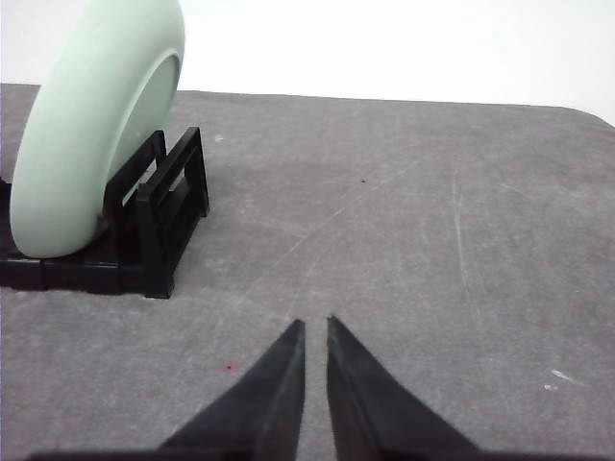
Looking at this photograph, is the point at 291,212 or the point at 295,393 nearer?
the point at 295,393

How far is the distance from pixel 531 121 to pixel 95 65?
60.1cm

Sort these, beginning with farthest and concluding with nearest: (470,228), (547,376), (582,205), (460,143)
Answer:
(460,143) > (582,205) > (470,228) > (547,376)

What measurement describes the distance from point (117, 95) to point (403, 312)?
0.21 meters

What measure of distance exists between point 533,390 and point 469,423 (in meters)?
0.05

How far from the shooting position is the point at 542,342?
27.7cm

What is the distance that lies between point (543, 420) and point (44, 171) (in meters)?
0.28

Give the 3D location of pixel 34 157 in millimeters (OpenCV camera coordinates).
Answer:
(-132, -34, 205)

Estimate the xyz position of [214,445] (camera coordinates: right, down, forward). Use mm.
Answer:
(-16, 33, 68)

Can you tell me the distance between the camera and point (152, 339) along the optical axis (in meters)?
0.27

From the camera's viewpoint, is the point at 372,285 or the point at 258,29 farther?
the point at 258,29

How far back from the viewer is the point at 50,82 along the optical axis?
0.20 metres

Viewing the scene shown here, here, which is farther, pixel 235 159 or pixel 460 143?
pixel 460 143

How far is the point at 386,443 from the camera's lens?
0.224 feet

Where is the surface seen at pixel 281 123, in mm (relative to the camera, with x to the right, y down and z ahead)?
(-47, -143, 588)

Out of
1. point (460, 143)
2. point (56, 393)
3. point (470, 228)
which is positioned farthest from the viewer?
point (460, 143)

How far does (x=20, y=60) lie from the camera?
2.236 feet

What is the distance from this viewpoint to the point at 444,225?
0.39 m

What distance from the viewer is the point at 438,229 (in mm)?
383

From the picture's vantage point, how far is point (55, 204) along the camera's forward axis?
0.22 meters

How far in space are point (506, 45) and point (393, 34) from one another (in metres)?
0.17

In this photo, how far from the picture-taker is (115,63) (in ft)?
0.71

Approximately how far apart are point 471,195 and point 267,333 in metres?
0.27
